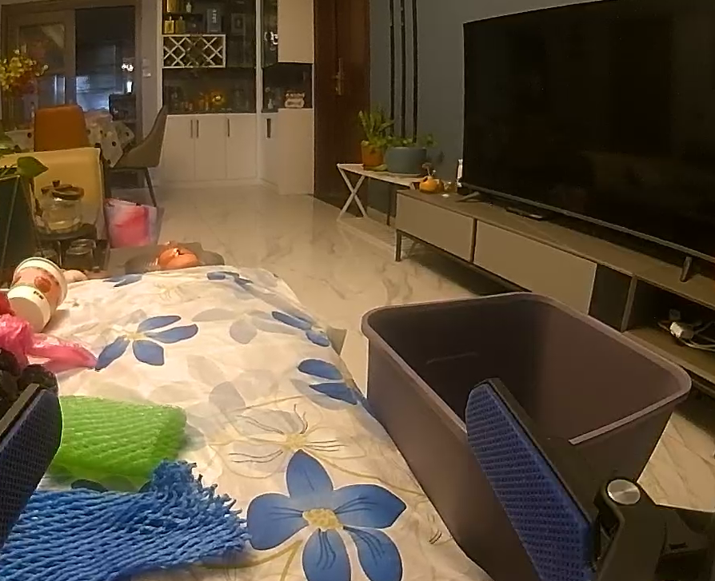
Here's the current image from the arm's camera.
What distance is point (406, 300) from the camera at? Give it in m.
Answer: 2.18 metres.
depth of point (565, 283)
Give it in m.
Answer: 1.63 metres.
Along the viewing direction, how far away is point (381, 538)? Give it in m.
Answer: 0.28 metres.
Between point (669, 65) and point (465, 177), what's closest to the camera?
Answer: Point (669, 65).
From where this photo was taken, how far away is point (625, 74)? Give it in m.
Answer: 1.47 metres.
